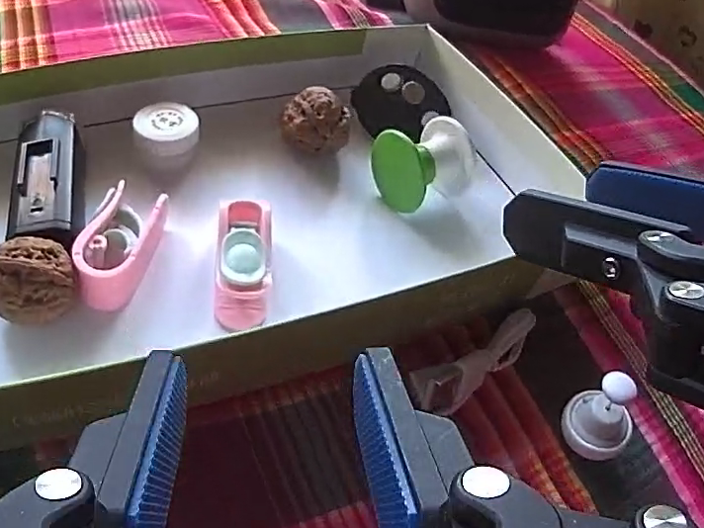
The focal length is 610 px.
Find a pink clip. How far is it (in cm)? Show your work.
Location: (116, 246)
Opposite edges: (82, 231), (150, 260)
Span in pixels = sqrt((150 - 82)**2 + (260 - 231)**2) = 74 px
Real span ~ 2.5 cm
Distance from the camera = focal length * real span / span in pixels = 610 * 2.5 / 74 = 20.6 cm
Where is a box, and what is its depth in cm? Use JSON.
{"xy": [363, 273], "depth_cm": 21.8}
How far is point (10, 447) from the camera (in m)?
0.156
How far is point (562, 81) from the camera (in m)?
0.347
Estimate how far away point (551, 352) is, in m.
0.202
